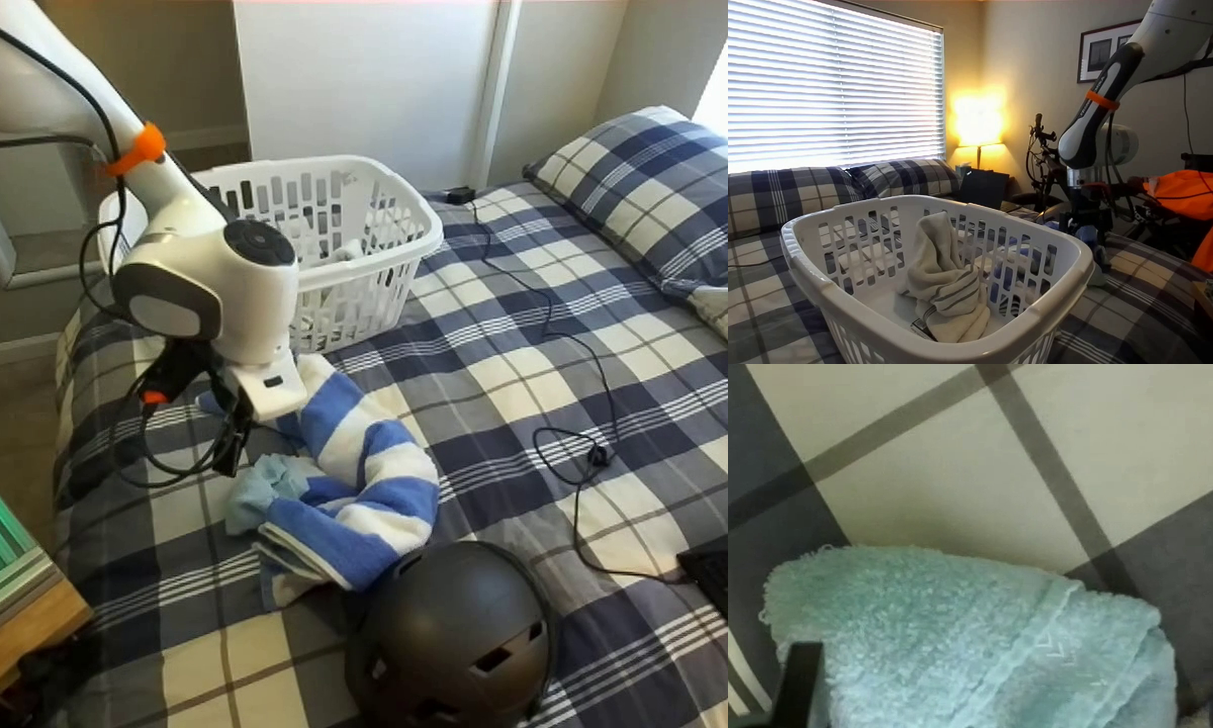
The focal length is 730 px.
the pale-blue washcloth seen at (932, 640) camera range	23.2 cm
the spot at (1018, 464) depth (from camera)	27.6 cm
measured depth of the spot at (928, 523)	27.6 cm
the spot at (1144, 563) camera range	28.5 cm
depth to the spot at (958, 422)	27.4 cm
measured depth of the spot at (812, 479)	27.4 cm
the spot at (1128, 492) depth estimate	28.1 cm
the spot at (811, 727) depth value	12.5 cm
